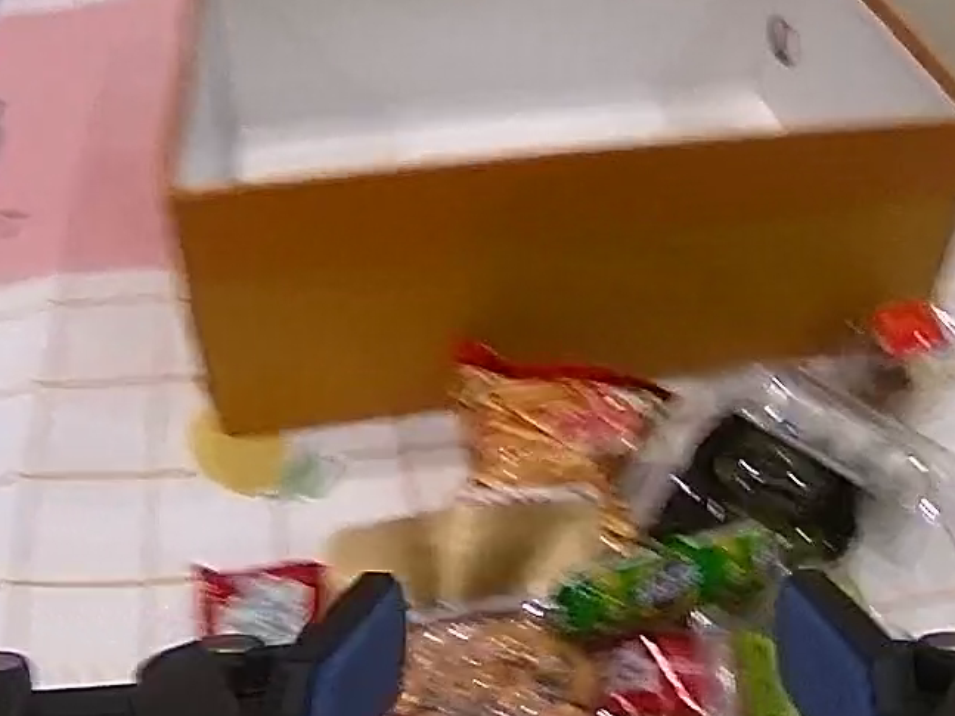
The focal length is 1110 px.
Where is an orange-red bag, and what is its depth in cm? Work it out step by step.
Pixel: (551, 434)
Endpoints: (458, 416), (636, 448)
Size in pixels = √((636 - 458)² + (448 - 416)²) = 181 px
Real size ≈ 6.0 cm
Depth = focal length × real size / size in pixels = 1110 × 6.0 / 181 = 36.8 cm
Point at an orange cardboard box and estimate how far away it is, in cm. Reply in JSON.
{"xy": [573, 250], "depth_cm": 38.4}
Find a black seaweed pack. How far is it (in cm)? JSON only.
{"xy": [765, 486], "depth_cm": 37.9}
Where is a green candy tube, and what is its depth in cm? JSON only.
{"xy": [676, 582], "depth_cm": 33.0}
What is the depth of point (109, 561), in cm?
35.2
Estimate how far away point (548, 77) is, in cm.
57.0
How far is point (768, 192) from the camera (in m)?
0.388
